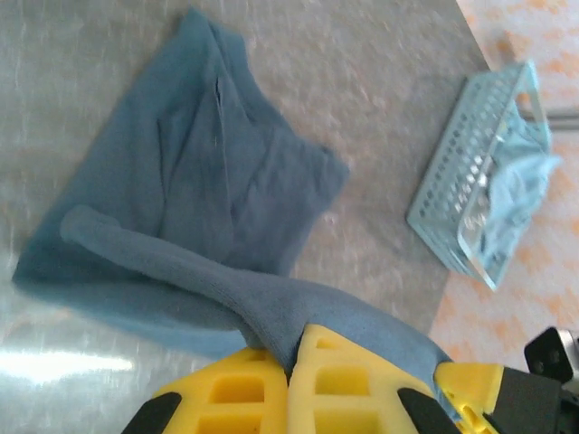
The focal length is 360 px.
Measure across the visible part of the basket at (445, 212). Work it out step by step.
True size ≈ 31.8 cm
Edge pixels: (445, 265), (534, 69)
Apparent size = √((534 - 445)² + (265 - 69)²) = 215 px
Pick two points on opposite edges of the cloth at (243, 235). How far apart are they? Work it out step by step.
True size ≈ 27.6 cm
Edge pixels: (96, 140), (439, 362)
Apparent size = √((439 - 96)² + (362 - 140)²) = 409 px
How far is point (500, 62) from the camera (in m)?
0.602
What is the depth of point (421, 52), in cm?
47.1
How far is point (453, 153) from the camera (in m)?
0.502
